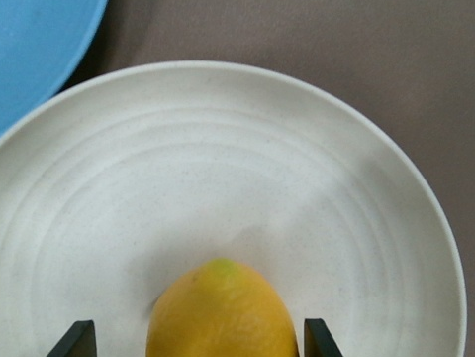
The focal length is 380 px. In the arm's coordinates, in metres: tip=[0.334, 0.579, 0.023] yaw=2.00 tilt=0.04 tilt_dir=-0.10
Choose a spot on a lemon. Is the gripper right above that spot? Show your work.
Lemon: at (221, 348)
Spot straight below the gripper: (199, 328)
Error right in the image ≈ 0.009 m
Error up in the image ≈ 0.011 m, after correcting for the viewing angle (in raw pixels, the point is below the landing spot)
Image right, in the arm's axes = (cos(yaw), sin(yaw)) = (cos(2.00), sin(2.00)) = (-0.416, 0.909)
Image up, in the arm's axes = (-sin(yaw), cos(yaw)) = (-0.909, -0.416)
Move = error right × image right + error up × image up = 0.009 × (-0.416, 0.909) + 0.011 × (-0.909, -0.416) = (-0.014, 0.004) m
Target = tip + move = (0.334, 0.579) + (-0.014, 0.004) = (0.320, 0.583) m
Distance to move = √((-0.014)² + 0.004²) = 0.015 m
Lined up (within 0.02 m)? 0.015 < 0.02, so yes
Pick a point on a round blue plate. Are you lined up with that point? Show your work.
Round blue plate: at (1, 23)
Spot straight below the gripper: (199, 328)
Error right in the image ≈ -0.084 m
Error up in the image ≈ 0.131 m
Image right, in the arm's axes = (cos(yaw), sin(yaw)) = (cos(2.00), sin(2.00)) = (-0.416, 0.909)
Image up, in the arm's axes = (-sin(yaw), cos(yaw)) = (-0.909, -0.416)
Move = error right × image right + error up × image up = -0.084 × (-0.416, 0.909) + 0.131 × (-0.909, -0.416) = (-0.084, -0.131) m
Target = tip + move = (0.334, 0.579) + (-0.084, -0.131) = (0.250, 0.448) m
Distance to move = √((-0.084)² + (-0.131)²) = 0.156 m
Lined up (within 0.02 m)? 0.156 ≥ 0.02, so no
